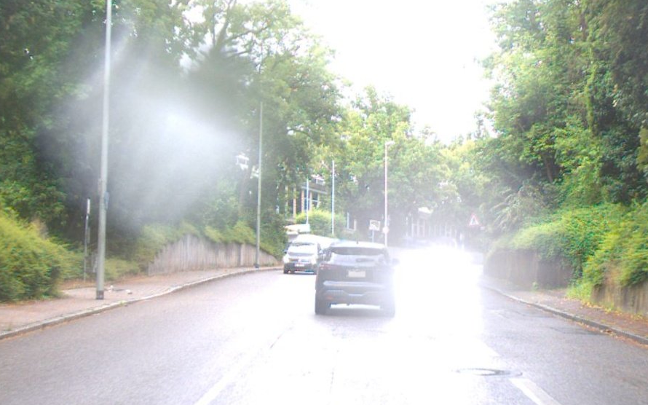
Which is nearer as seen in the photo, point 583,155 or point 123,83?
point 123,83

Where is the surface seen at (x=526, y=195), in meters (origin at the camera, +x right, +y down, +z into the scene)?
(8.69, -0.30, 50.20)

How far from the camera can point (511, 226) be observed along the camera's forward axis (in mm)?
48411

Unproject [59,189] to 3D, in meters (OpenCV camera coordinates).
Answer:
(-8.32, -0.37, 37.54)

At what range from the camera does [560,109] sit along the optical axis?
47.3 m

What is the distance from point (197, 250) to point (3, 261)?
3096cm

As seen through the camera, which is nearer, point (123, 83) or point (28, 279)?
point (28, 279)

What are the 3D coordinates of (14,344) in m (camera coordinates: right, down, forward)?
(-4.88, 2.14, 18.81)

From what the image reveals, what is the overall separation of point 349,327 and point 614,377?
8398 mm

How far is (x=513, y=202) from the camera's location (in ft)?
160

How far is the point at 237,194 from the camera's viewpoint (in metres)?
77.5

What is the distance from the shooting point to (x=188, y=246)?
55.0 metres

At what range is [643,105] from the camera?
27853mm

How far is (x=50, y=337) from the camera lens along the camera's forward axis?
20317 mm

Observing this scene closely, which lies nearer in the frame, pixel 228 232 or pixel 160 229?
pixel 160 229

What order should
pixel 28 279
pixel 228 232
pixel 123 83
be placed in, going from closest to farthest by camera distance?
pixel 28 279
pixel 123 83
pixel 228 232

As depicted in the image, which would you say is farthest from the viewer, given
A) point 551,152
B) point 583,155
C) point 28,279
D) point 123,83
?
point 551,152

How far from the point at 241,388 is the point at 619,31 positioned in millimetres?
15298

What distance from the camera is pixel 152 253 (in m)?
46.3

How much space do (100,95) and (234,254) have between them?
1169 inches

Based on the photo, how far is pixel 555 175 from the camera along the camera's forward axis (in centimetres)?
4910

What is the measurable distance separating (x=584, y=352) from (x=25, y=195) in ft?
87.4

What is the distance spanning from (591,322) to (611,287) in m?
3.92
